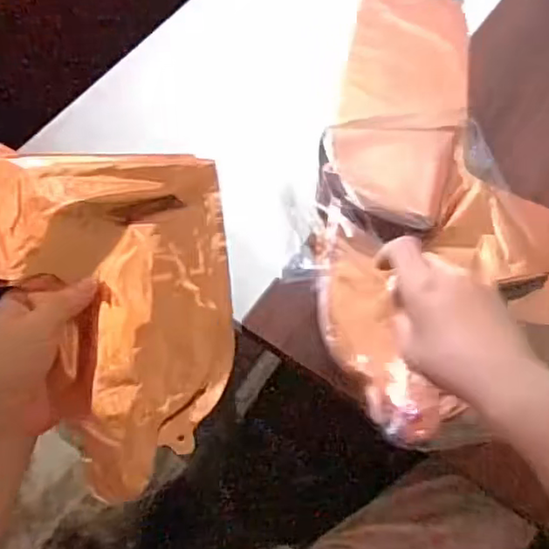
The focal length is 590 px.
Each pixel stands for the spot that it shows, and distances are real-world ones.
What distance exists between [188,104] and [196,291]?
0.925 feet

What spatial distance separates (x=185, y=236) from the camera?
1.292 ft

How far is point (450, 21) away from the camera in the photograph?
0.687 metres

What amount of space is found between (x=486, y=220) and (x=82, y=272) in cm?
34.3

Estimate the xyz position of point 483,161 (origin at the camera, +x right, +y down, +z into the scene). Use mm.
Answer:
(196, -106, 570)

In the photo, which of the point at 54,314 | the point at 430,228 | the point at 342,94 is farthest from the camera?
the point at 342,94

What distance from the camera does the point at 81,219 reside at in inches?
15.39

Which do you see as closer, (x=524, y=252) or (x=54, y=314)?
(x=54, y=314)

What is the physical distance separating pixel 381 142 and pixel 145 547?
399 mm

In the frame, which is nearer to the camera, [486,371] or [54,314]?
[486,371]

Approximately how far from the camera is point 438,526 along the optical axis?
0.551 metres

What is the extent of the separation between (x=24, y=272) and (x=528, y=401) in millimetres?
305

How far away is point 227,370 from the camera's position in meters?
0.365

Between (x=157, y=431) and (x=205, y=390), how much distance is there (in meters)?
0.038

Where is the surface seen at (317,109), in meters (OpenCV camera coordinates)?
(0.043, -0.168, 0.617)

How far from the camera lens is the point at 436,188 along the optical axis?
51.9 cm

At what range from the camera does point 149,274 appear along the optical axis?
38.8cm

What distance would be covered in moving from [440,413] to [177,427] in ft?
0.636

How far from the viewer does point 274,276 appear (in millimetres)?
513

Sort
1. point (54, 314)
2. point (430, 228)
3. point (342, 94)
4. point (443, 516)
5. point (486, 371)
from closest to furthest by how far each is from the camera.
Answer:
point (486, 371)
point (54, 314)
point (430, 228)
point (443, 516)
point (342, 94)

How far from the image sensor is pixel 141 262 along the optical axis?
0.391 metres

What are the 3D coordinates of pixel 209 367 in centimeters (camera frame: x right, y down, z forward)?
(-4.0, 5.7, 36.4)
